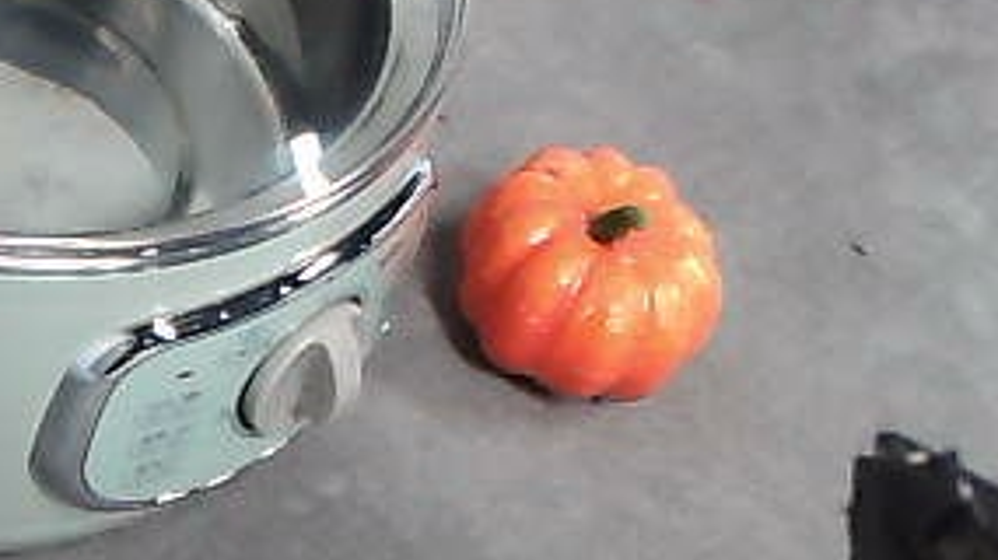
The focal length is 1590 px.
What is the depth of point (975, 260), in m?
0.603
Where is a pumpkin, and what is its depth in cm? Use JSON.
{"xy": [593, 274], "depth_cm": 48.1}
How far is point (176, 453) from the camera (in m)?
0.369
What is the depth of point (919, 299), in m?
0.581
